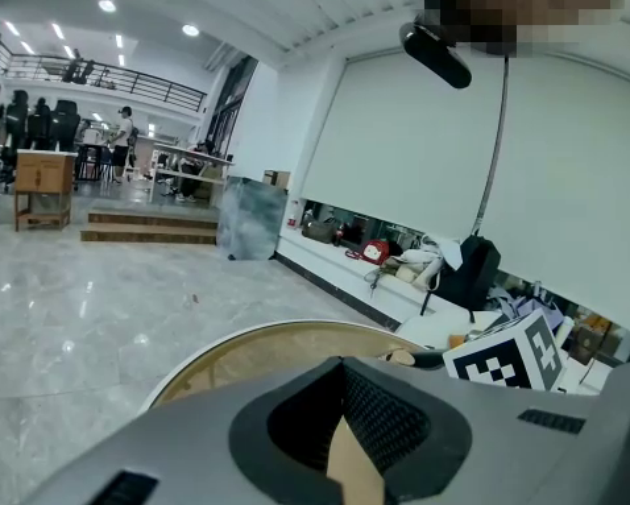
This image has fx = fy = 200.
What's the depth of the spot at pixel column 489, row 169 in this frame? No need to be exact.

Its depth is about 3 feet.

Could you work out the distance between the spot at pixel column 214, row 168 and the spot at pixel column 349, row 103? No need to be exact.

~8 feet

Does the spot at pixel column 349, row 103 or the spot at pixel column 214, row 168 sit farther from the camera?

The spot at pixel column 214, row 168 is further away.

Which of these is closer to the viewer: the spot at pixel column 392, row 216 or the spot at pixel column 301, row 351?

Pretty sure it's the spot at pixel column 301, row 351.

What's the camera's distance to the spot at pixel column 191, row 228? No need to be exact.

I'd say 7 feet.

